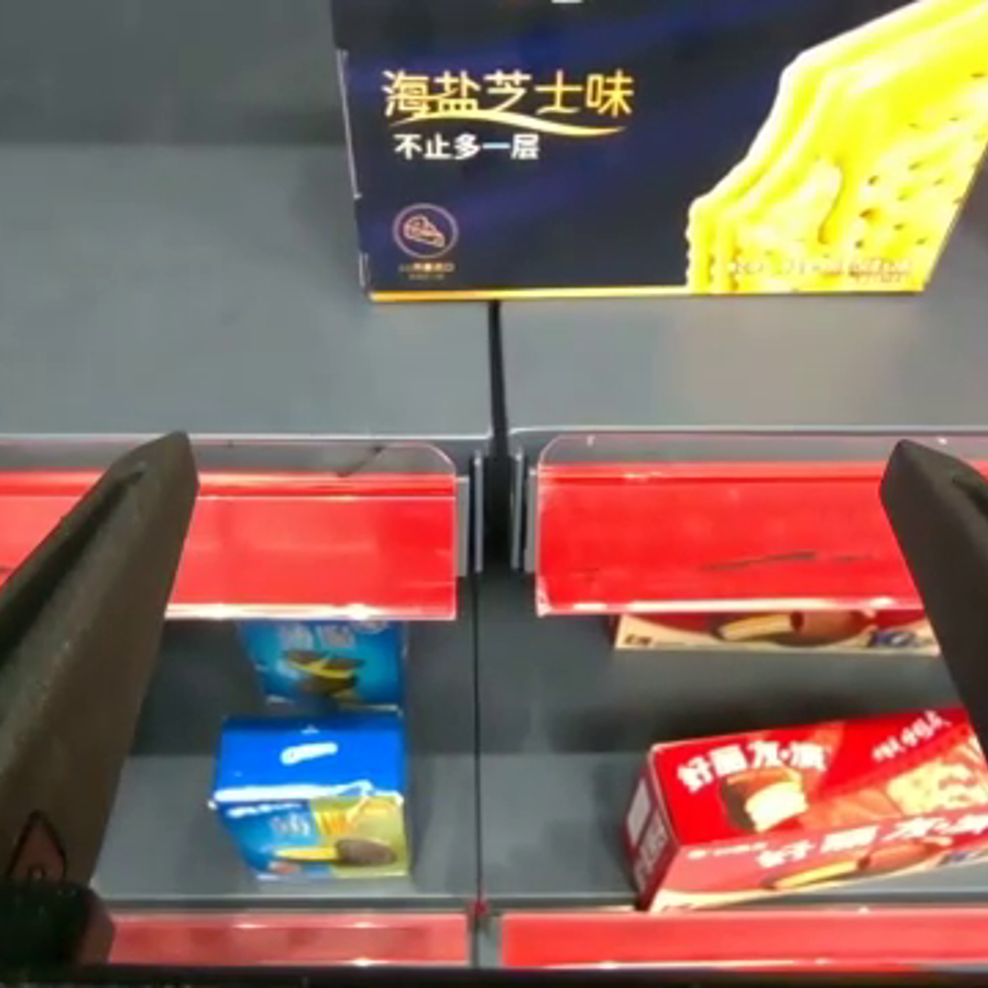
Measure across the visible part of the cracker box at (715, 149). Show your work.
True size ≈ 15.8 cm
Edge pixels: (352, 149), (983, 149)
Size in the image = 983 - 352 = 631 px
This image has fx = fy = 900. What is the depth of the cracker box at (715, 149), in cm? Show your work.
Distance from the camera = focal length × true size / size in the image = 900 × 15.8 / 631 = 22.5 cm
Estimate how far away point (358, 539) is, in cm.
22.3
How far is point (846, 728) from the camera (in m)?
0.49
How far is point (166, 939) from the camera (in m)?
0.53
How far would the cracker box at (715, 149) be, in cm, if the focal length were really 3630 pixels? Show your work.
Distance from the camera = focal length × true size / size in the image = 3630 × 15.8 / 631 = 90.9 cm
